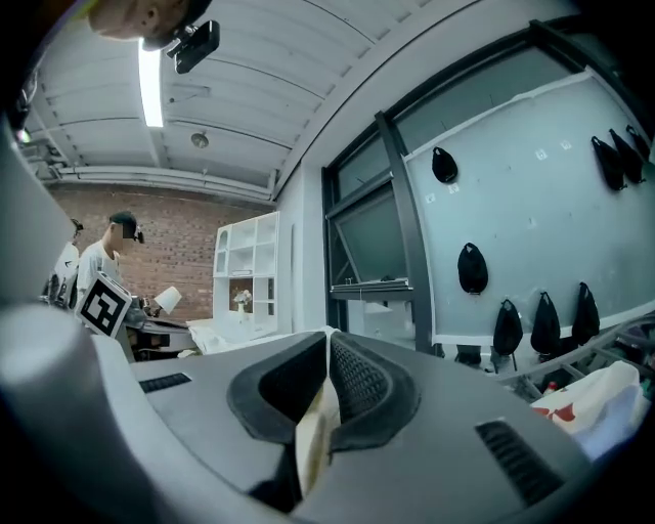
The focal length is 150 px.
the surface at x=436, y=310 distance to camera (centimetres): 76.0
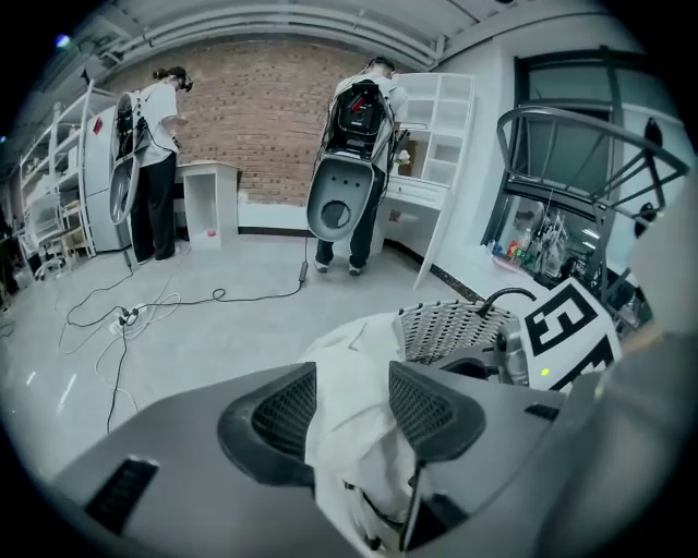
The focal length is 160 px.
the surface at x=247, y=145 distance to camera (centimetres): 128.5
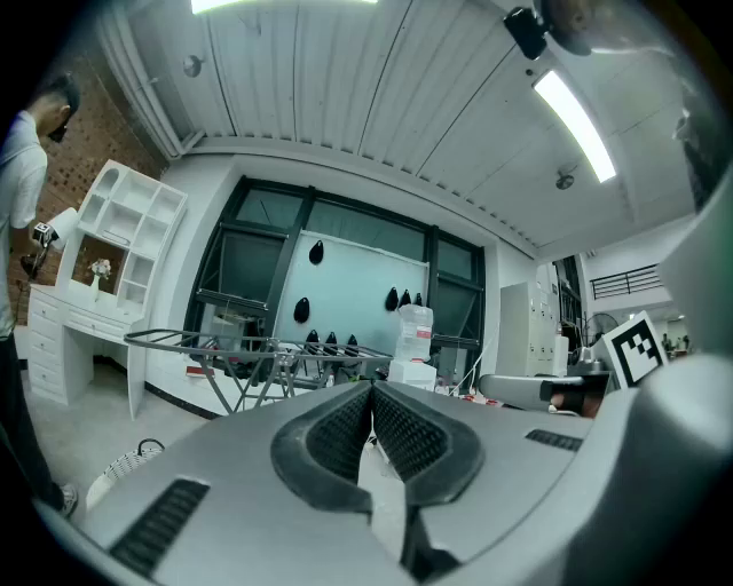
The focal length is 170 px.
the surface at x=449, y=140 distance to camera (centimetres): 126.2
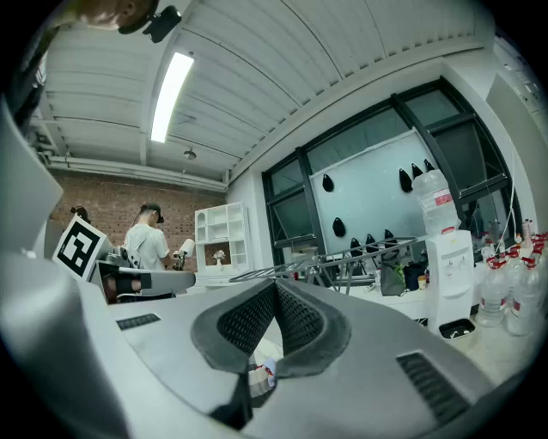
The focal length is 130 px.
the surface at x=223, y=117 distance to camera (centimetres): 152.8
